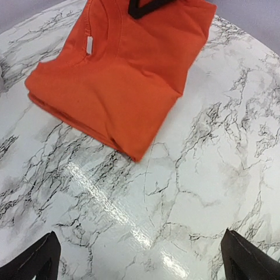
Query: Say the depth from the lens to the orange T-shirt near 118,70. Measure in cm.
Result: approx. 25.5 cm
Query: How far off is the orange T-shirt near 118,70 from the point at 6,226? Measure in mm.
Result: approx. 250 mm
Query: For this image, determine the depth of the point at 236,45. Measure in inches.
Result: approx. 14.9 in
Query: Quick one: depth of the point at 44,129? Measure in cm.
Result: approx. 24.8 cm
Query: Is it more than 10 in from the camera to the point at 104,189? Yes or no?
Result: no
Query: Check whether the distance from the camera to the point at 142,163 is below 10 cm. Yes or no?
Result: no
